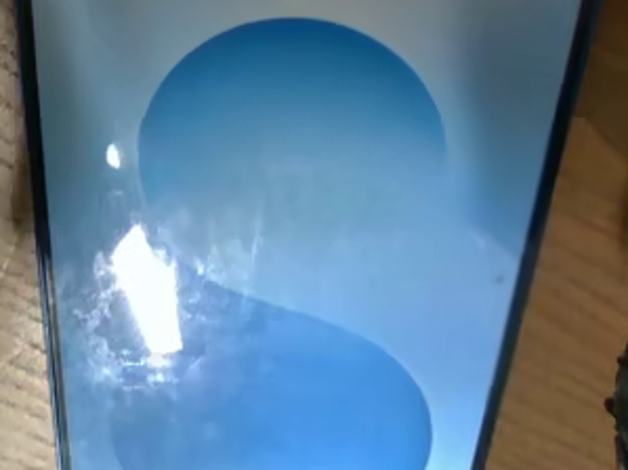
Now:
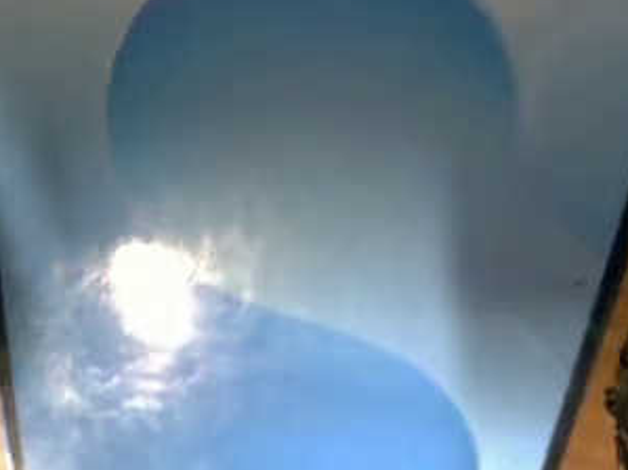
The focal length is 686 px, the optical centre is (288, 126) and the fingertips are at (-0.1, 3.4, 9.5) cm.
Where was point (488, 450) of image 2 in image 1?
[440, 420]
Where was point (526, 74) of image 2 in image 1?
[451, 120]
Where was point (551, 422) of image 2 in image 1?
[486, 390]
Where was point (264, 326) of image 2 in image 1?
[260, 313]
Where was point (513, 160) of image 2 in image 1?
[446, 188]
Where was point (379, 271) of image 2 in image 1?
[343, 270]
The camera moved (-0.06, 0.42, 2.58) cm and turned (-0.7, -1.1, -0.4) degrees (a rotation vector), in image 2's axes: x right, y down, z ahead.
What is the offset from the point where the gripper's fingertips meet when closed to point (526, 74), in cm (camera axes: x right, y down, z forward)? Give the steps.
Match in image 1: (451, 120)
Lens distortion: small
Without the rotation = (451, 120) rotated by (0.7, 1.1, 0.4) degrees = (465, 113)
Disparity in x = 465 - 526 = -61 px
Pixels from centre = 465 - 288 = 177 px
Depth = (focal length * move right - pixels from centre * move ahead) / disparity = (686 * (-0.06) - 177 * 2.58) / (-61) = (-41.16 - 456.66) / (-61) = -497.82 / (-61) = 8.2 cm
Right of the camera = (x - centre x) * depth / focal length = (526 - 288) * 8.2 / 686 = 2.8 cm
Down from the camera = (y - centre y) * depth / focal length = (74 - 126) * 8.2 / 686 = -0.6 cm
From the fingertips = (right, down, depth) - fingertips = (2.8, -0.6, 8.2) - (-0.1, 3.4, 9.5) = (2.9, -4.0, -1.3) cm
Between the fingers? no
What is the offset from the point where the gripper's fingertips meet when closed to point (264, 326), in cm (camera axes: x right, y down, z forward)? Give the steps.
Match in image 1: (260, 313)
Lens distortion: small
Without the rotation = (260, 313) rotated by (0.7, 1.1, 0.4) degrees = (272, 304)
Disparity in y = 304 - 326 = -22 px
Pixels from centre = 304 - 126 = 178 px
Depth = (focal length * move down - pixels from centre * move ahead) / disparity = (686 * 0.42 - 178 * 2.58) / (-22) = (288.12 - 459.24) / (-22) = -171.12 / (-22) = 7.8 cm
Right of the camera = (x - centre x) * depth / focal length = (264 - 288) * 7.8 / 686 = -0.3 cm
Down from the camera = (y - centre y) * depth / focal length = (326 - 126) * 7.8 / 686 = 2.3 cm
From the fingertips = (right, down, depth) - fingertips = (-0.3, 2.3, 7.8) - (-0.1, 3.4, 9.5) = (-0.2, -1.1, -1.7) cm
Between the fingers? maybe
